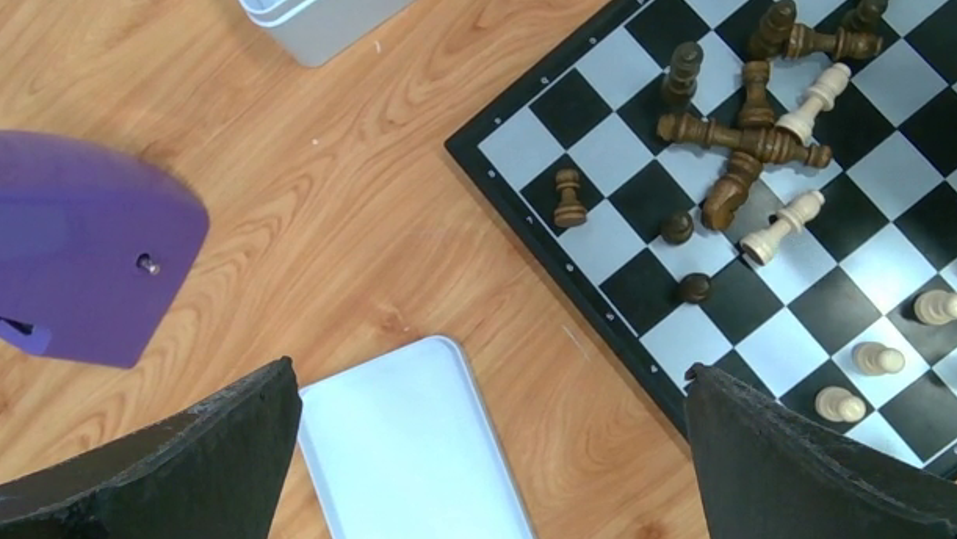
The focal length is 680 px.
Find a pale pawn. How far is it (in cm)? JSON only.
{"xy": [829, 86], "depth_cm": 31.6}
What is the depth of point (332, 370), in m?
0.374
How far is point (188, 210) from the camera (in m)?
0.374
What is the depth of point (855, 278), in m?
0.320
